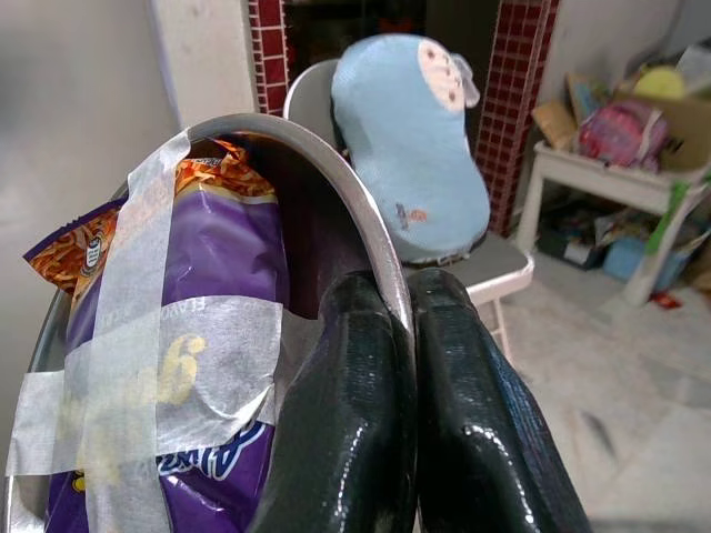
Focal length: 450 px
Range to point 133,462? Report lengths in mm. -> Around 106 mm
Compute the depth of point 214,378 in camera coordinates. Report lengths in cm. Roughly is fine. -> Around 11 cm
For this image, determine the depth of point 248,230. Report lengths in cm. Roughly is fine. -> Around 13 cm
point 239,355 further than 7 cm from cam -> Yep
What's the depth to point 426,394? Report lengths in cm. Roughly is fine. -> Around 7 cm
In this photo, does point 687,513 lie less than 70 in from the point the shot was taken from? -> Yep
